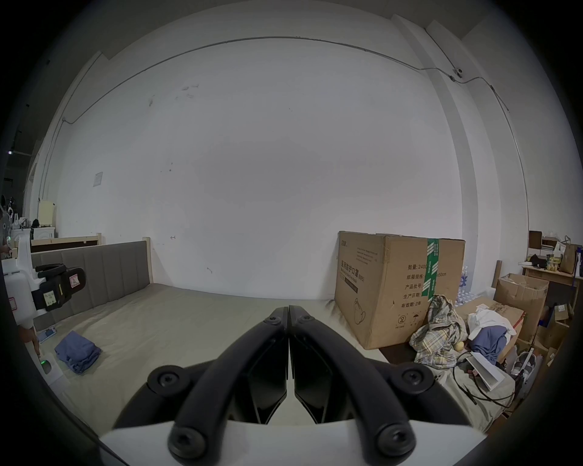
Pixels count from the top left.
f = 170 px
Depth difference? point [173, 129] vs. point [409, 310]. Point [173, 129] is farther by 533 mm.
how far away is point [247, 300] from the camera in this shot 1095 mm.
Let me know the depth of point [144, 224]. Around 1138 mm.
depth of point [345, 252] That's 1036 mm.
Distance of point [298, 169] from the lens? It's roughly 1150 mm from the lens.
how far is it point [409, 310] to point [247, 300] 966 mm or so.
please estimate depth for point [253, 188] Roughly 1150 mm from the viewpoint.
